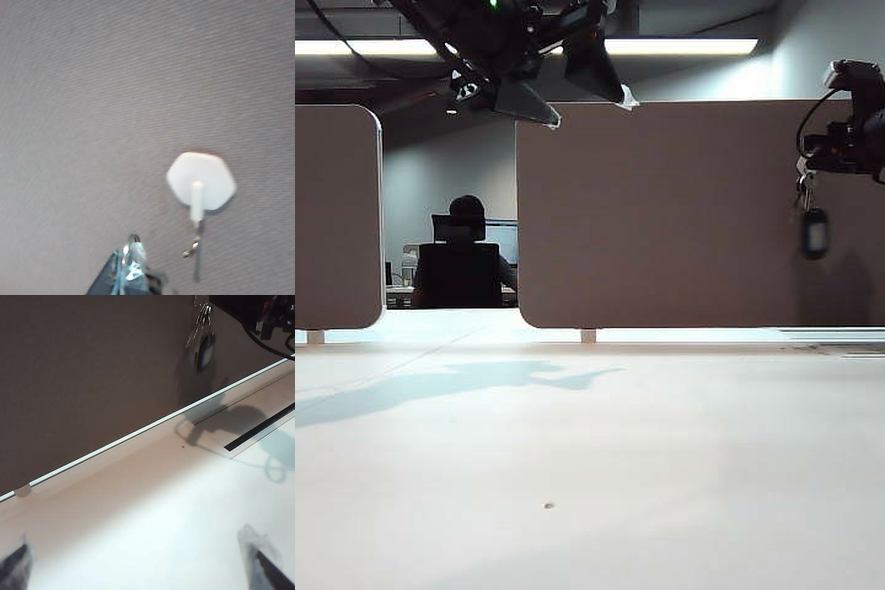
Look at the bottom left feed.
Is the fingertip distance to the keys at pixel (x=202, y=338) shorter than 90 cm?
Yep
